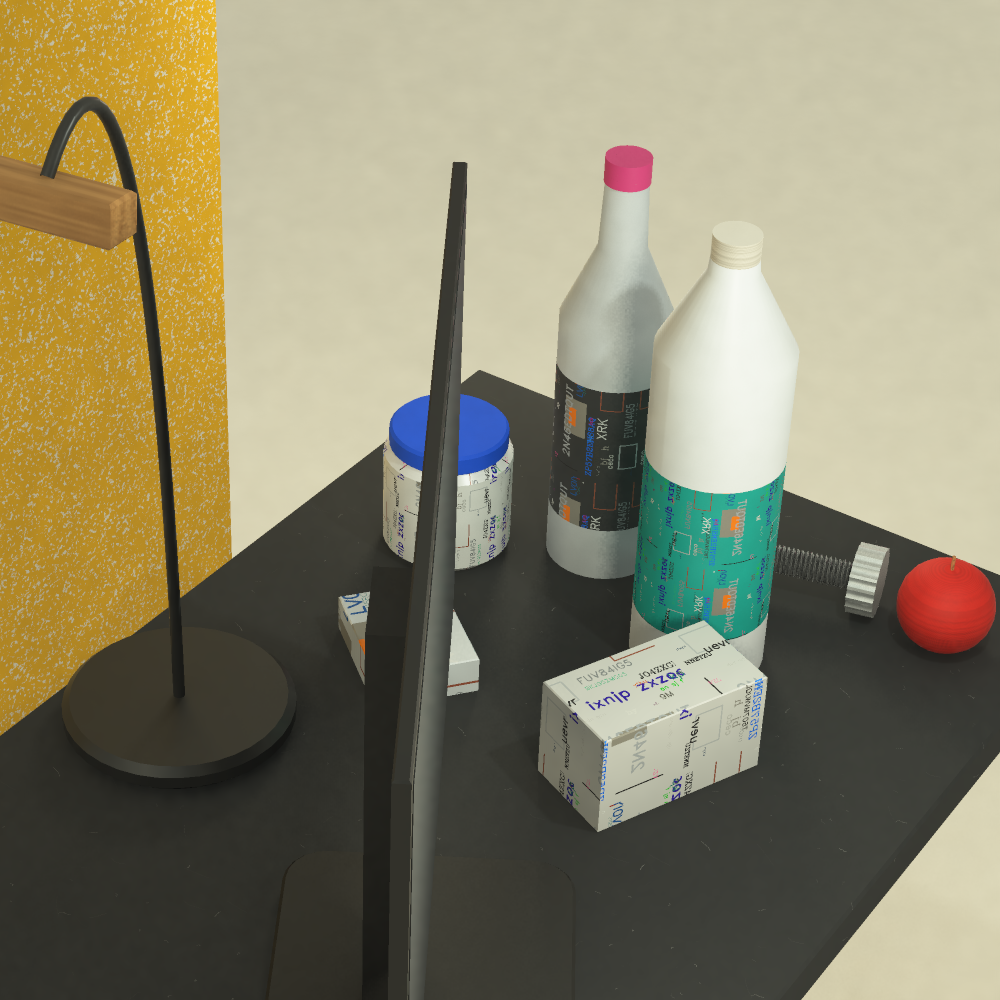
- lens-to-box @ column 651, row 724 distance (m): 1.5
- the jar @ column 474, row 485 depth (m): 1.7
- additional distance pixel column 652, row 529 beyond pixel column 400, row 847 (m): 0.6
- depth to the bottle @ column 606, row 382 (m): 1.7
